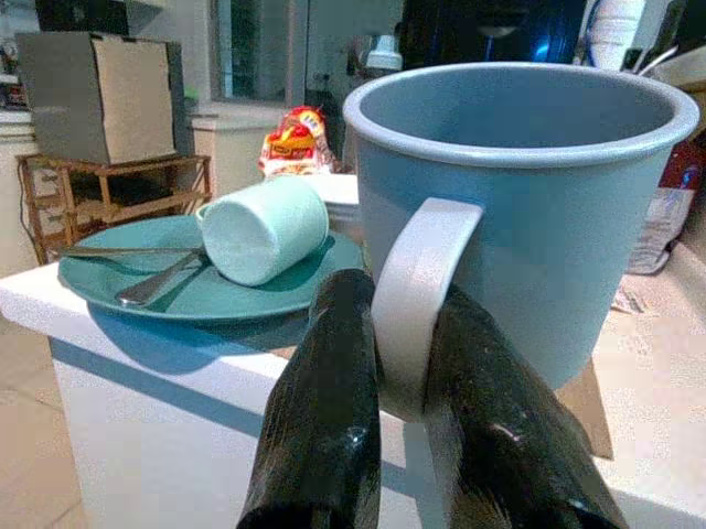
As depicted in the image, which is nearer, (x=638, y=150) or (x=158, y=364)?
(x=638, y=150)

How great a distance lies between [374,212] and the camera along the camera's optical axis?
0.389 ft

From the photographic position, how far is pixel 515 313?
0.358 feet

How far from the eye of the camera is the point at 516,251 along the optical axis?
0.097 meters

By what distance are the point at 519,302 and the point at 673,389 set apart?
0.261 meters

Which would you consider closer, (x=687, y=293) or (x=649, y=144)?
(x=649, y=144)

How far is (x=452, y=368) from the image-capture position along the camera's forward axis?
66mm

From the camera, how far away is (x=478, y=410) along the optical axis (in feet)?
0.193

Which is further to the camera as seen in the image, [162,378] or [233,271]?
[233,271]

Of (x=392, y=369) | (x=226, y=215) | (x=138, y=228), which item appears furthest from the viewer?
(x=138, y=228)

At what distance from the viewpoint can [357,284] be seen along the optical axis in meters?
0.085

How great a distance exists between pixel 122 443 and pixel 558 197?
1.409ft

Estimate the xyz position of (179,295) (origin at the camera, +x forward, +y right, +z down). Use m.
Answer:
(0.343, -0.134, 0.028)

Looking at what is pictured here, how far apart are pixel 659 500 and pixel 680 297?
29.2cm

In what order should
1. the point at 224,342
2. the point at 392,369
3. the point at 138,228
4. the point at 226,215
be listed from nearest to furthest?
the point at 392,369 → the point at 224,342 → the point at 226,215 → the point at 138,228

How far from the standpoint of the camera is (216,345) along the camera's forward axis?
0.950ft

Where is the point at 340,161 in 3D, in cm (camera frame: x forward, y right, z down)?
(69.4, -2.1, -15.1)

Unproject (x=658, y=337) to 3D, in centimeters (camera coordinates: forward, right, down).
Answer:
(35.5, 24.2, 6.3)

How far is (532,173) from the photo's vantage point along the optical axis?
0.281ft

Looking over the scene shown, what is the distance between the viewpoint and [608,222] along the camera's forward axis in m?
0.098

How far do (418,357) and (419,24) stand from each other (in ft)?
2.501

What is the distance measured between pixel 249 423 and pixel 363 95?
0.821ft
